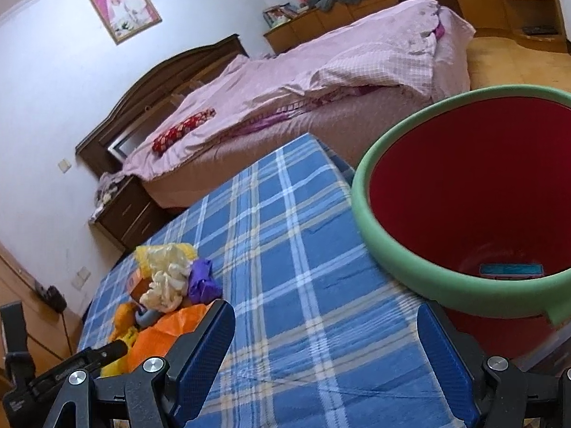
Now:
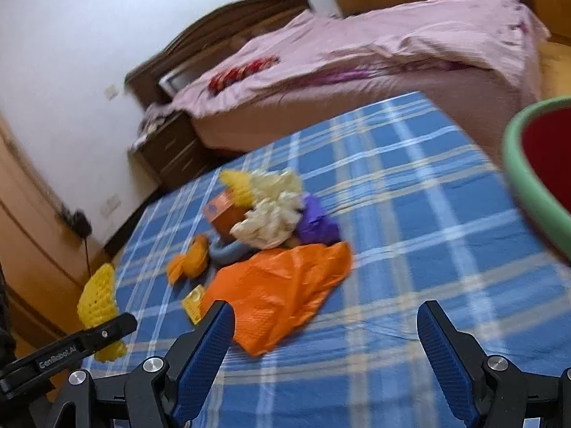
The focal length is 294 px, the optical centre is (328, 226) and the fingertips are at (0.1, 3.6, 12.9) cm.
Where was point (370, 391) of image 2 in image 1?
[234, 424]
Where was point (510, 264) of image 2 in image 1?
[352, 302]
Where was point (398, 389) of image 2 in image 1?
[253, 423]
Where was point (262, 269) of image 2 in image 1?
[159, 330]
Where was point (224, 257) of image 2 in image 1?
[144, 321]
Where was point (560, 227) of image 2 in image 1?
[394, 261]
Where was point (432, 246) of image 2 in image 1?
[286, 294]
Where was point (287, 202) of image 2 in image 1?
[173, 272]
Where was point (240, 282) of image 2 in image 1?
[148, 343]
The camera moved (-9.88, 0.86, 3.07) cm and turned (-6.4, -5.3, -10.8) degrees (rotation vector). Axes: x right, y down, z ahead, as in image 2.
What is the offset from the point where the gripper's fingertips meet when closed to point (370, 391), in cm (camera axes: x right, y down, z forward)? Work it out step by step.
Match in image 1: (234, 424)
Lens distortion: too large to triangulate
Estimated depth ≈ 15.5 cm
Right of the camera ≈ 2.5 cm
Down from the camera ≈ 9.9 cm
From the fingertips = (right, down, depth) - fingertips = (2.5, 9.9, 15.5) - (0.1, 3.6, 12.9) = (2.4, 6.3, 2.6) cm
Between the fingers? no
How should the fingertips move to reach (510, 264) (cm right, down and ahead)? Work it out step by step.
Match in image 1: (352, 302)
Lens distortion: too large to triangulate
Estimated depth ≈ 17.2 cm
Right of the camera ≈ 12.5 cm
Down from the camera ≈ 2.6 cm
From the fingertips = (right, down, depth) - fingertips = (12.5, 2.6, 17.2) - (0.1, 3.6, 12.9) = (12.4, -1.0, 4.3) cm
Between the fingers? no
